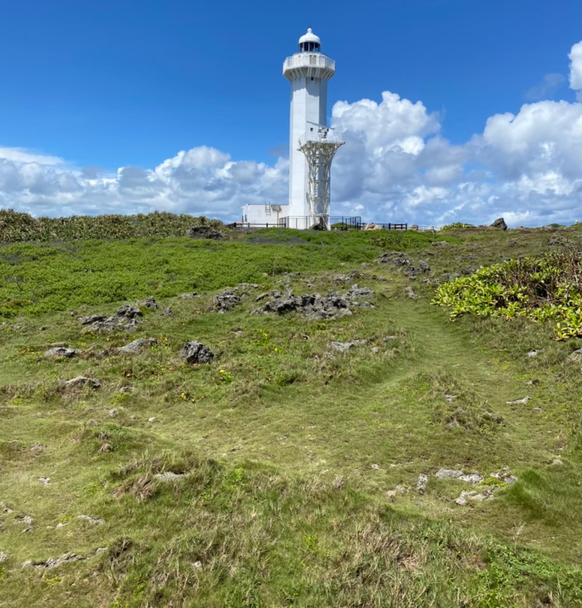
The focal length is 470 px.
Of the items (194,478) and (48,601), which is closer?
(48,601)

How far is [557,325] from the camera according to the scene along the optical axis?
1459 centimetres

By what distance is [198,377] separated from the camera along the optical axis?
12.8 m

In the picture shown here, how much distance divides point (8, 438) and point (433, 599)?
8.10 metres

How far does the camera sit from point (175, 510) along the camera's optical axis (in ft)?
21.5

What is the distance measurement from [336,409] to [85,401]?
6.06m

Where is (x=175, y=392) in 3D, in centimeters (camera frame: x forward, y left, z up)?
(1189, 295, -225)

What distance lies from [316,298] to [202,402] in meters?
10.0

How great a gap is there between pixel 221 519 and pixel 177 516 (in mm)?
626

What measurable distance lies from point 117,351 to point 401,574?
38.5 feet

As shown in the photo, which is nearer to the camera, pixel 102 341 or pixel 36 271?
pixel 102 341

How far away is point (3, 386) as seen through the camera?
39.1ft

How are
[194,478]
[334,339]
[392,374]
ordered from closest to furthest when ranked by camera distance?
[194,478] → [392,374] → [334,339]

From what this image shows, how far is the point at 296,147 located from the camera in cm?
5728

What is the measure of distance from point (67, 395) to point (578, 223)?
63.2 m

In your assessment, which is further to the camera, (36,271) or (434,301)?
(36,271)

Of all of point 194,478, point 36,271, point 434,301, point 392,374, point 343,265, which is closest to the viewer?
point 194,478

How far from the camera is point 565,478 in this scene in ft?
24.6

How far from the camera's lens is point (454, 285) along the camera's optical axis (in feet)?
69.4

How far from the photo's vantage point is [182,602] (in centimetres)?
494

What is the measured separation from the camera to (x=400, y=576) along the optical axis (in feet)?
17.4

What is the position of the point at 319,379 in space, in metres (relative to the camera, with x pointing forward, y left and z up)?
(12.30, -0.75, -2.00)

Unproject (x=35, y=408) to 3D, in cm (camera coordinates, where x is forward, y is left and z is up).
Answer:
(1092, 598, -244)
